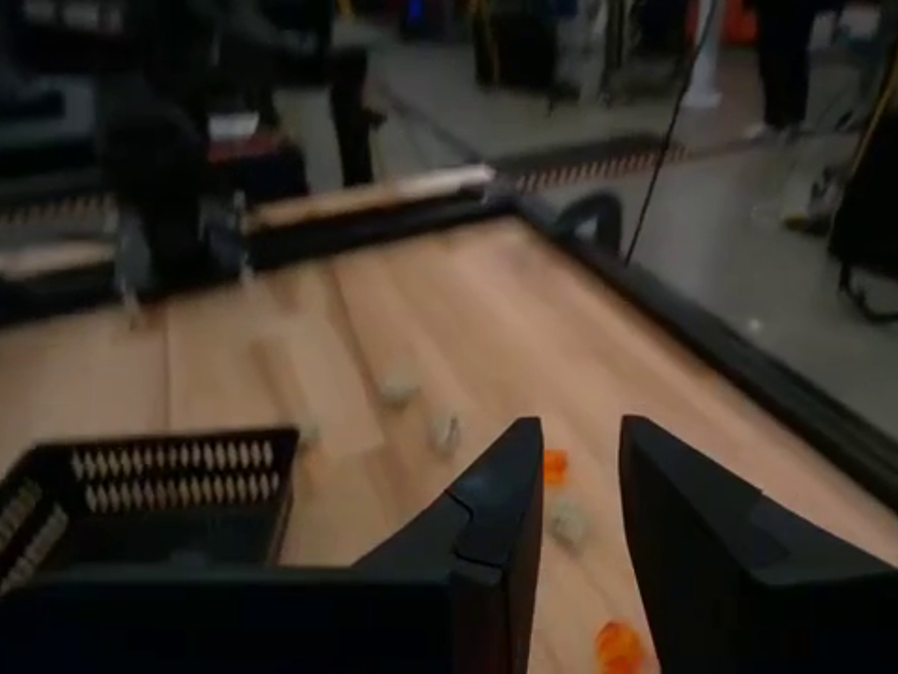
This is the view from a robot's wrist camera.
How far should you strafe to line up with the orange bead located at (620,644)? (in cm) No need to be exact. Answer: 4 to the right
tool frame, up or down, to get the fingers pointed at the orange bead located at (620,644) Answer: down
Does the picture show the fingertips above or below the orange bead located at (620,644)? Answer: above
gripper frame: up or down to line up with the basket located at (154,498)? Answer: down
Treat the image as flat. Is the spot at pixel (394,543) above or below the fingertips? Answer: below
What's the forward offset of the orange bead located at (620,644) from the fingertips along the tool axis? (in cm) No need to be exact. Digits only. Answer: 13
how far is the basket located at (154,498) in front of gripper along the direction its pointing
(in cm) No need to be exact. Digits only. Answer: 21
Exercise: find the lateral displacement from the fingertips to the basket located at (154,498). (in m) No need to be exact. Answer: 0.23 to the left
